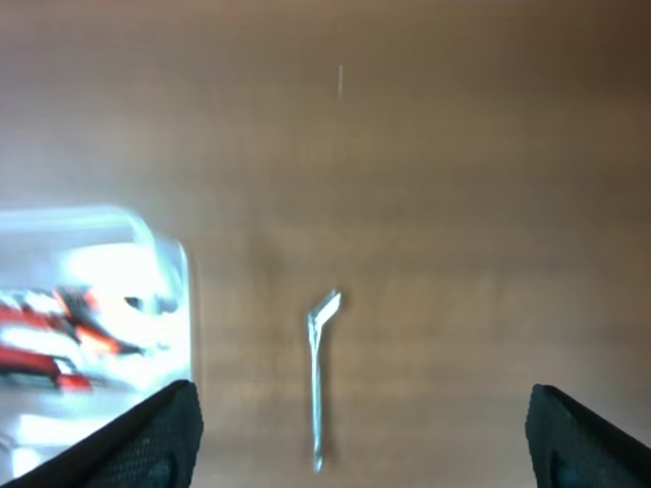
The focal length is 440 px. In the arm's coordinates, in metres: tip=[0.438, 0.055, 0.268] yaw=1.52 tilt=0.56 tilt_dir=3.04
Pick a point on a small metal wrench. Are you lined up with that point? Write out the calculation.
Small metal wrench: pixel (323, 312)
Spot straight below the gripper: (354, 327)
Gap right in the image ≈ -0.026 m
Gap up in the image ≈ 0.013 m
Image right, in the arm's axes = (cos(yaw), sin(yaw)) = (cos(1.52), sin(1.52)) = (0.051, 0.999)
Image up, in the arm's axes = (-sin(yaw), cos(yaw)) = (-0.999, 0.051)
Move = gap right × image right + gap up × image up = -0.026 × (0.051, 0.999) + 0.013 × (-0.999, 0.051) = (-0.014, -0.025) m
Goal = tip + move = (0.438, 0.055) + (-0.014, -0.025) = (0.424, 0.030) m
Distance to move = √((-0.014)² + (-0.025)²) = 0.029 m
Lined up (within 0.02 m)? 0.029 ≥ 0.02, so no
